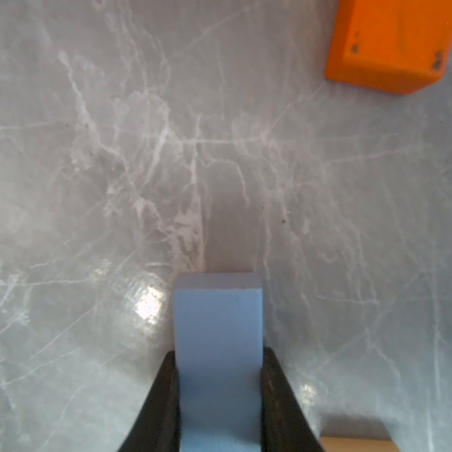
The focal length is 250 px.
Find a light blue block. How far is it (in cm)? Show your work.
Position in the image: (217, 300)
Endpoints: (176, 362), (262, 362)
Apparent size = 262 - 176 = 86 px
Physical size ≈ 2.8 cm
Distance = focal length × physical size / apparent size = 250 × 2.8 / 86 = 8.1 cm
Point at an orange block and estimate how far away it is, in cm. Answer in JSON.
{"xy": [393, 36], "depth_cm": 6.8}
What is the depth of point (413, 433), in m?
0.101
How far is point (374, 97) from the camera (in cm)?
8.3
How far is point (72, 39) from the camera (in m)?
0.083
